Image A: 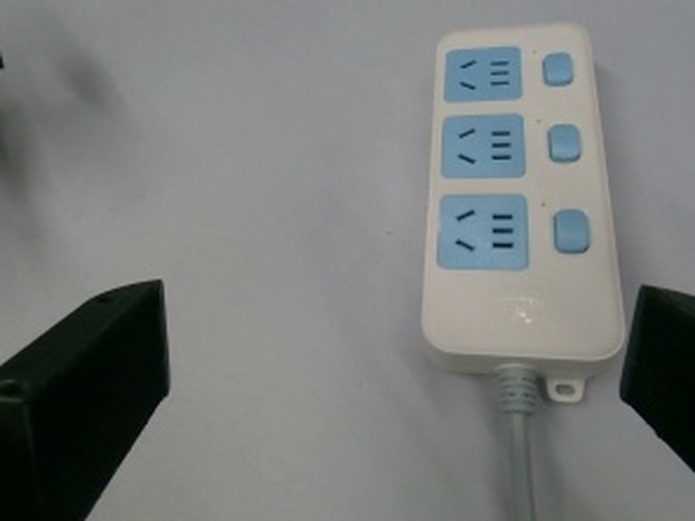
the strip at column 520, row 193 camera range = 20.5 cm
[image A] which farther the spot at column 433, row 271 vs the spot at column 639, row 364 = The spot at column 433, row 271
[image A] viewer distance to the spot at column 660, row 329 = 8.5 cm
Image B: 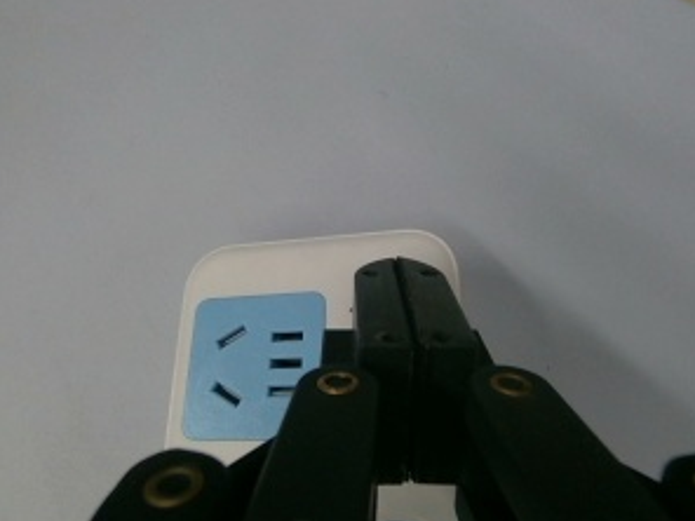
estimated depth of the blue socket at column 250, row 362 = 12.1 cm
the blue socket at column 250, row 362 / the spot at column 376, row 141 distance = 8.6 cm
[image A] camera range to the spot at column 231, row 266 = 25.3 cm
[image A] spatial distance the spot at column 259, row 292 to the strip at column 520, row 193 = 12.5 cm
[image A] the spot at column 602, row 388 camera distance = 19.4 cm
